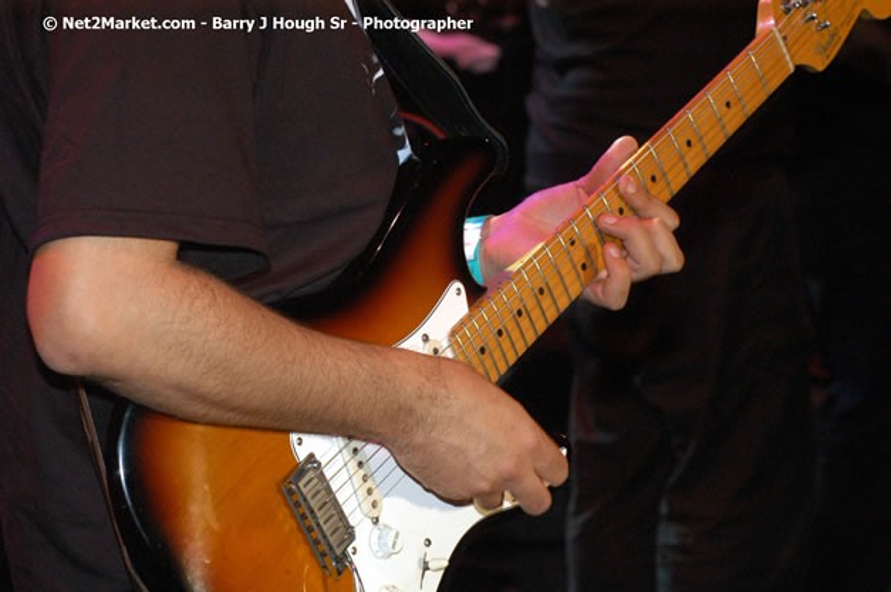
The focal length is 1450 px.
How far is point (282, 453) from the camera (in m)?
1.00
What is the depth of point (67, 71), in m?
0.86
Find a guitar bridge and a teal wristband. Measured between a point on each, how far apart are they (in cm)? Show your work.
Guitar bridge: at (320, 514), depth ≈ 100.3 cm
Teal wristband: at (473, 244), depth ≈ 131.8 cm
Offset across the image ≈ 22.7 cm
Depth offset = 131.8 - 100.3 = 31.5 cm
Total distance = √(offset across the image² + depth offset²) = √(22.7² + 31.5²) = 38.8 cm
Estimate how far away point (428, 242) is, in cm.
108.0
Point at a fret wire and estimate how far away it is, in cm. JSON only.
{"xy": [496, 342], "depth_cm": 112.3}
